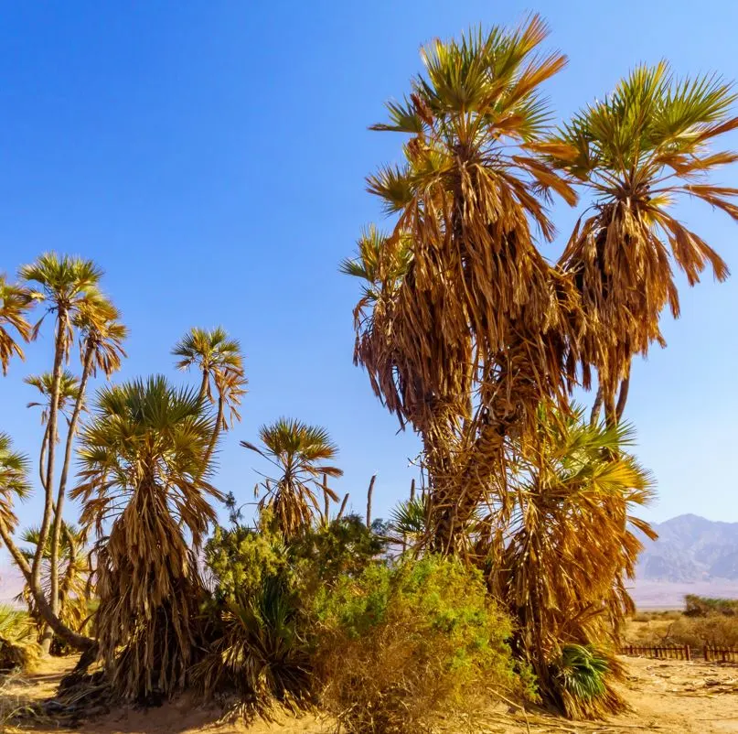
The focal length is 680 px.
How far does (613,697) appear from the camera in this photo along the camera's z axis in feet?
35.5

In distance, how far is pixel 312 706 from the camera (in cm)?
993

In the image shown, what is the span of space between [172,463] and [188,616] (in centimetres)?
246

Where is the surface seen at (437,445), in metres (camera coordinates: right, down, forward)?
(1.21, 1.38, 11.92)

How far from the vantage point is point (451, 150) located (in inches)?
451

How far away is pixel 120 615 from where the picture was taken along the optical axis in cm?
1050

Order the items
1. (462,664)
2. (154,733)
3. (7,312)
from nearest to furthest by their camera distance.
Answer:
(462,664), (154,733), (7,312)

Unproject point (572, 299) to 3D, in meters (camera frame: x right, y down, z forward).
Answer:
(3.36, -1.11, 11.14)

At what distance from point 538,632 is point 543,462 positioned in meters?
2.68

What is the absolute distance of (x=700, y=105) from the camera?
1079 centimetres

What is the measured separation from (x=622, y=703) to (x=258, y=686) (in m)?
5.79

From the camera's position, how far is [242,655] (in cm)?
1010

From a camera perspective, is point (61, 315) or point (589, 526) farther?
point (61, 315)

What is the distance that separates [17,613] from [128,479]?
7832 mm

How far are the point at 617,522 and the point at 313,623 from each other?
542cm

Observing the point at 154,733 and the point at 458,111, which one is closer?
the point at 154,733

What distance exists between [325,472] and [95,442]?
6.15 meters

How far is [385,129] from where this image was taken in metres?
11.6

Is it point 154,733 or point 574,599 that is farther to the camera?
point 574,599

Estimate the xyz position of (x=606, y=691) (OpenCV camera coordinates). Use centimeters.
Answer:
(378, 515, 1075)

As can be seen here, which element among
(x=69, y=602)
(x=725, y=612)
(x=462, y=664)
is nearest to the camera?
(x=462, y=664)

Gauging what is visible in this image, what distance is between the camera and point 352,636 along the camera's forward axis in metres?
7.38

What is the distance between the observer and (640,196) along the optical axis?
1148 centimetres
